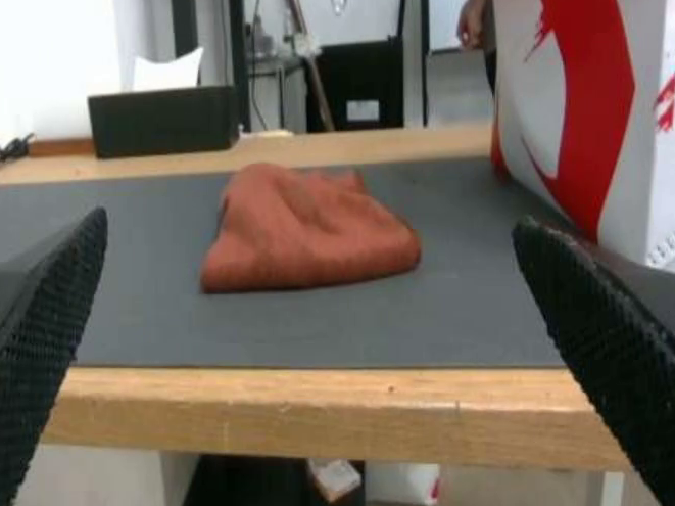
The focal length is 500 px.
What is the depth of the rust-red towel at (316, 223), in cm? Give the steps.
Real size ≈ 12.3 cm
Endpoints: (220, 229), (398, 219)
Apparent size = √((398 − 220)² + (229 − 219)²) = 178 px
Depth = focal length × real size / apparent size = 500 × 12.3 / 178 = 34.6 cm
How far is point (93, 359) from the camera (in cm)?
26.3
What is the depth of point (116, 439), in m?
0.241
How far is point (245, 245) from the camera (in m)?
0.328
